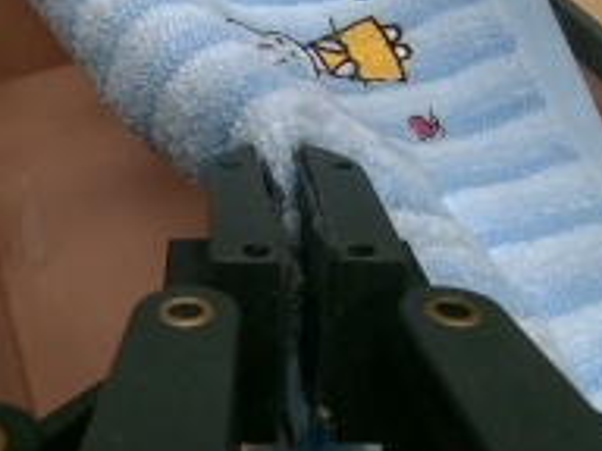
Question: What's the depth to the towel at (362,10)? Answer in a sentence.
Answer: I'd say 188 mm.

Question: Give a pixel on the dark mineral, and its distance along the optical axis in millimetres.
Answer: I can't spot any dark mineral.

